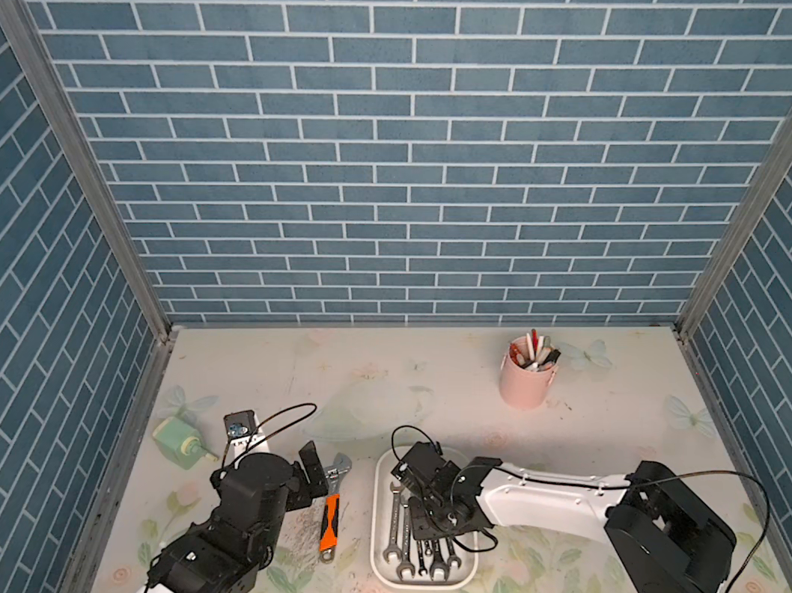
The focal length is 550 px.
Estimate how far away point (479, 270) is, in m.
1.15
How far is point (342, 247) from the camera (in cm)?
110.9
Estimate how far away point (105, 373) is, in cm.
104.1
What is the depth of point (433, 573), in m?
0.87
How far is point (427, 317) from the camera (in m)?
1.26
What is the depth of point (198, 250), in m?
1.11
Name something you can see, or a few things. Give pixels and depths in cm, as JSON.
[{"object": "pink pen cup", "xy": [523, 385], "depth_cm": 103.6}]
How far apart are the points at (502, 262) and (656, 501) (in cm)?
68.8
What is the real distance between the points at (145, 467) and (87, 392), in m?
0.17
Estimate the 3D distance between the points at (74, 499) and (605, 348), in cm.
107.4
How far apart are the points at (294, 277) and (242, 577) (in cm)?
74.8
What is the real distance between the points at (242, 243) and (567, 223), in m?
0.64
